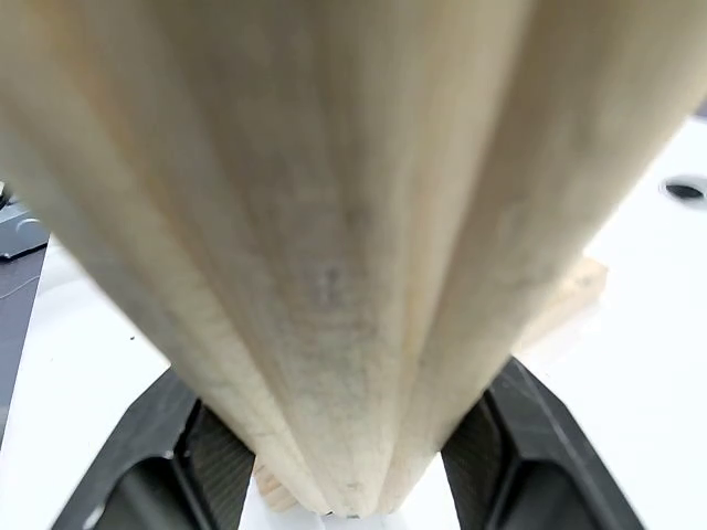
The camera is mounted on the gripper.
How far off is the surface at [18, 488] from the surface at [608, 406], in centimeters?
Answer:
35
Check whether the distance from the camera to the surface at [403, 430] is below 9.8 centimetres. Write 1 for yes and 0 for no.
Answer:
1
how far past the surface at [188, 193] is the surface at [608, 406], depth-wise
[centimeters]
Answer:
14
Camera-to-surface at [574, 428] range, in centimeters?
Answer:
6
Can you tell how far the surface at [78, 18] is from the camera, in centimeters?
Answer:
3
